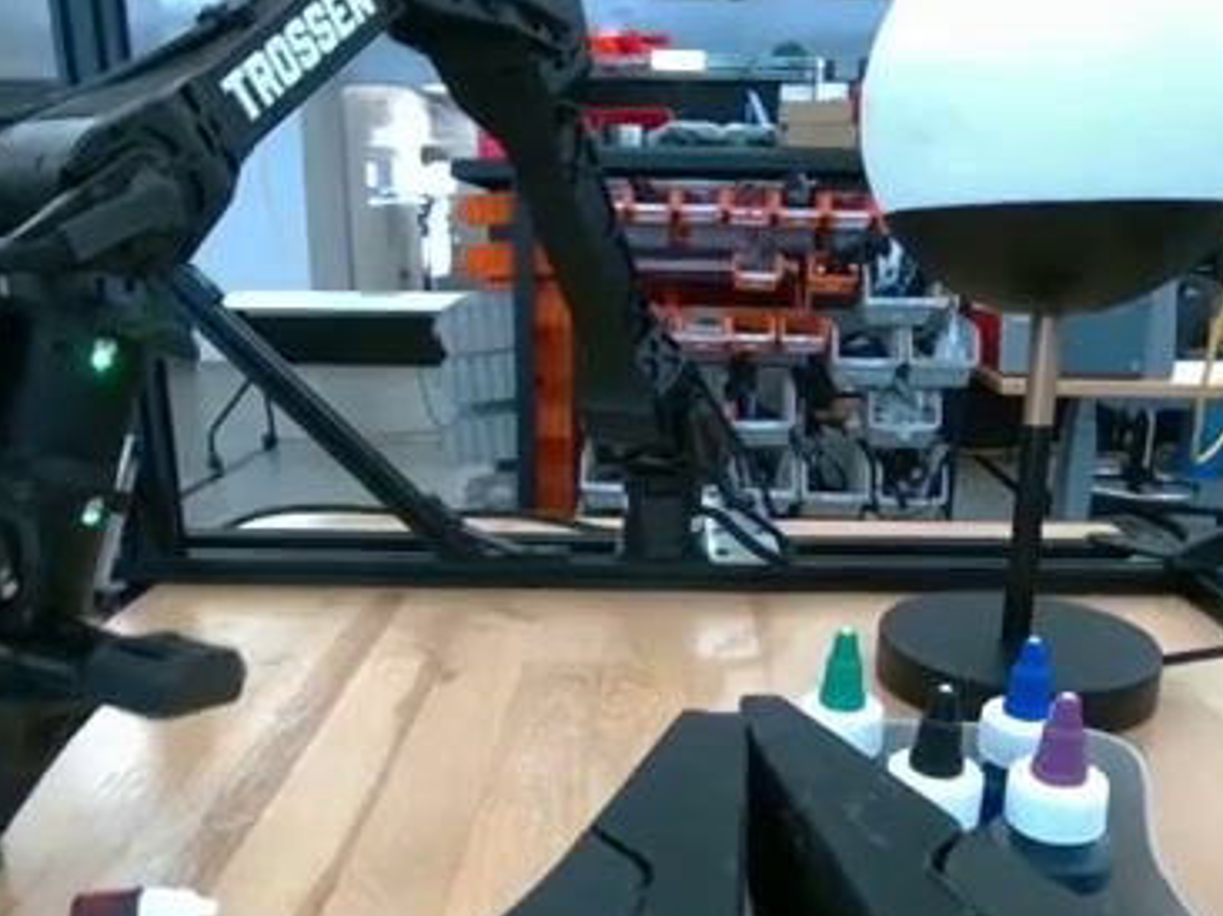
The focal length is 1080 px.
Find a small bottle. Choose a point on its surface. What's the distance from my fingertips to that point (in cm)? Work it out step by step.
Where the fingertips would meet: at (737, 732), depth ≈ 10.9 cm
Small bottle: at (1054, 830), depth ≈ 30.1 cm
Forward = object depth − fingertip depth = 30.1 − 10.9 = 19.2 cm
Right of the fingertips ≈ 10.7 cm
Down from the fingertips ≈ 6.0 cm
Straight-line distance = √(forward² + right² + down²) = √(19.2² + 10.7² + 6.0²) = 22.8 cm
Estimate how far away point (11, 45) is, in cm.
428.6
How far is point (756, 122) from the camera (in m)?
2.220
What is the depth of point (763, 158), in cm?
205.8
